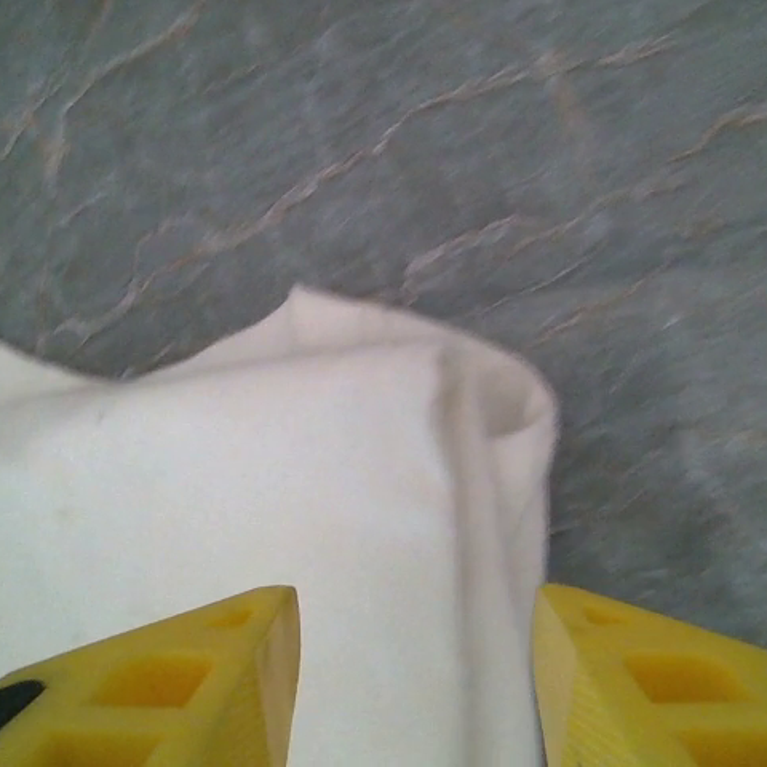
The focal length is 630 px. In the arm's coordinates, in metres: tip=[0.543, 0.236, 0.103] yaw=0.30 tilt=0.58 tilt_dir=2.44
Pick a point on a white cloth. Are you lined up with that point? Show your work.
White cloth: at (349, 451)
Going straight down, the gripper lands at: (496, 533)
Gap right in the image ≈ -0.033 m
Gap up in the image ≈ 0.019 m
Image right, in the arm's axes = (cos(yaw), sin(yaw)) = (cos(0.30), sin(0.30)) = (0.955, 0.296)
Image up, in the arm's axes = (-sin(yaw), cos(yaw)) = (-0.296, 0.955)
Move = gap right × image right + gap up × image up = -0.033 × (0.955, 0.296) + 0.019 × (-0.296, 0.955) = (-0.037, 0.008) m
Goal = tip + move = (0.543, 0.236) + (-0.037, 0.008) = (0.506, 0.244) m
Distance to move = √((-0.037)² + 0.008²) = 0.038 m
Lined up (within 0.02 m)? 0.038 ≥ 0.02, so no
